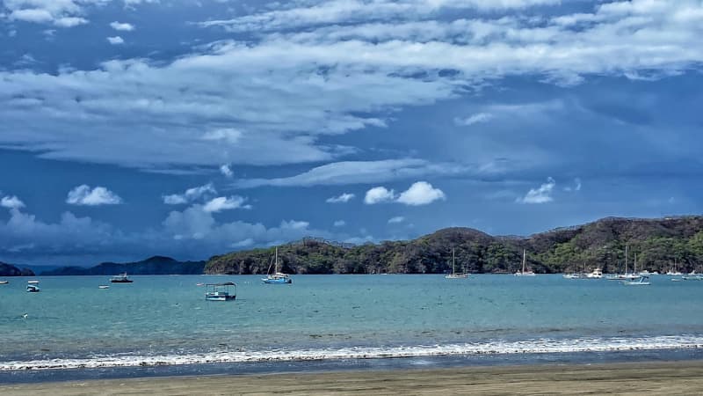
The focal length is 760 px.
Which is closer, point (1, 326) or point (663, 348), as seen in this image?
point (663, 348)

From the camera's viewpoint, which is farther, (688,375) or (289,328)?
(289,328)

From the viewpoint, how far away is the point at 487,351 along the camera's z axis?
1209 inches

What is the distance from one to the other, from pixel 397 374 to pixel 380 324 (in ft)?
87.6

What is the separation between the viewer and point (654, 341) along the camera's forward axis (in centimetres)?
3509

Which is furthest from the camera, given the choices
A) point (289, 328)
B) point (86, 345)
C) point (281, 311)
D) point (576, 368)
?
point (281, 311)

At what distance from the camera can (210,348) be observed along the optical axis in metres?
34.2

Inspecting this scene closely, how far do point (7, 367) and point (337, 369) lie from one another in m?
11.9

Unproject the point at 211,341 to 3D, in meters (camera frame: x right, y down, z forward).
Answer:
(-7.06, 7.24, 38.28)

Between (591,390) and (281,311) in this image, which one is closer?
(591,390)

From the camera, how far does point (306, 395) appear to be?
19.2 m

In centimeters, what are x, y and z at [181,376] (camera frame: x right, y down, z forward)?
(-544, 569, 2430)

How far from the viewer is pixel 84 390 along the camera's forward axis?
68.0ft

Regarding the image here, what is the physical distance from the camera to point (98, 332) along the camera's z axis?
1843 inches

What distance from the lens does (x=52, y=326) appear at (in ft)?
177

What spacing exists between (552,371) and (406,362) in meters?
5.86

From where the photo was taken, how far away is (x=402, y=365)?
26.6 m

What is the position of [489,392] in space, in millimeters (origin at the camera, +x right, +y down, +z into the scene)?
(3511, 4946, 19391)

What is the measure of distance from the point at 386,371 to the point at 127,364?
9786 millimetres

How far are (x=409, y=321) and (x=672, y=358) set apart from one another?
26425 millimetres

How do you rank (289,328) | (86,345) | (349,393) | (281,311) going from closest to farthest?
(349,393) < (86,345) < (289,328) < (281,311)

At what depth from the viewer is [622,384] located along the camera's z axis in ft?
68.0

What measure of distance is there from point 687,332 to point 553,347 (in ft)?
41.4
